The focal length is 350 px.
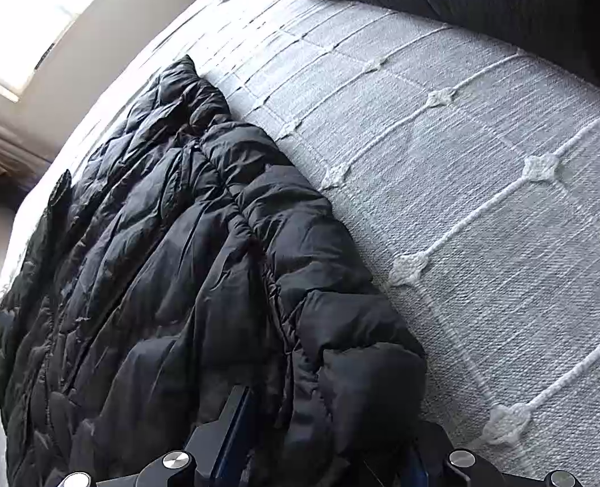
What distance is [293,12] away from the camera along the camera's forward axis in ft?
1.234

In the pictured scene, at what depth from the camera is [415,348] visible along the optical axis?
9.8cm

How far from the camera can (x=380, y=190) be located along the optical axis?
0.163m

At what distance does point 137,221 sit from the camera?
0.215m

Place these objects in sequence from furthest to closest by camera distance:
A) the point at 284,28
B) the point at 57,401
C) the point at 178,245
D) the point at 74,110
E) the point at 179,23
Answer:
the point at 74,110 → the point at 179,23 → the point at 284,28 → the point at 57,401 → the point at 178,245

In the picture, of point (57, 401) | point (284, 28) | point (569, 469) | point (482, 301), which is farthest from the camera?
point (284, 28)

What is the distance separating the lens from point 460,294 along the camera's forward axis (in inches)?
4.62

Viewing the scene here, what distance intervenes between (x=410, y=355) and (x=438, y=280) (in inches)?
1.74

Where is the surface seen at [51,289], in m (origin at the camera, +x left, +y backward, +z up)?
(0.332, -0.370, -0.046)

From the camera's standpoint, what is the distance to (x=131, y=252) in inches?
7.86

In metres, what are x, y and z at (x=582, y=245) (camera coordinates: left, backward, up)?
(-0.103, -0.096, 0.004)

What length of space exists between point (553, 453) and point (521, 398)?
23mm

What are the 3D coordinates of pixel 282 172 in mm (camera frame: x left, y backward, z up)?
(9, -183, 38)

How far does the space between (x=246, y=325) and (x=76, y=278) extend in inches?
11.43

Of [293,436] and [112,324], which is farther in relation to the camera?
[112,324]

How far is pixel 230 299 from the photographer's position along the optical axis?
5.45 inches

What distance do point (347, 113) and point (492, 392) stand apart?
17.8cm

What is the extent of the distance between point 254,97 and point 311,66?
0.203 ft

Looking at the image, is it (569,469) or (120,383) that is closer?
(569,469)

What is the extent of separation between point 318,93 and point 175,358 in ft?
0.663

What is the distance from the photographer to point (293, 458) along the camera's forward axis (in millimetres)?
99

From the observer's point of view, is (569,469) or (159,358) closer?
(569,469)

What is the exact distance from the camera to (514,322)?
10.0 cm
